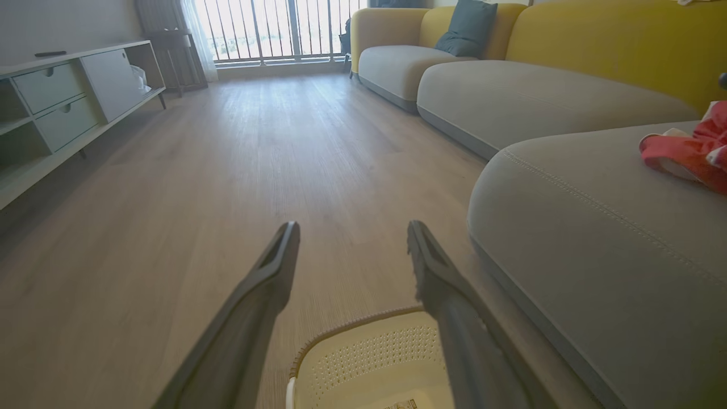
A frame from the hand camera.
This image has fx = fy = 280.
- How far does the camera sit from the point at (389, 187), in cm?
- 112.7 cm.
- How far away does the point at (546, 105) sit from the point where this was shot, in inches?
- 36.1 in.
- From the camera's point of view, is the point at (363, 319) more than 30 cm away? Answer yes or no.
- Yes.
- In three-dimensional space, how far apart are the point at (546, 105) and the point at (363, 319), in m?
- 0.919 m.
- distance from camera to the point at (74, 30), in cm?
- 158.7 cm.
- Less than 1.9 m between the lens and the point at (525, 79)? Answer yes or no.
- Yes.
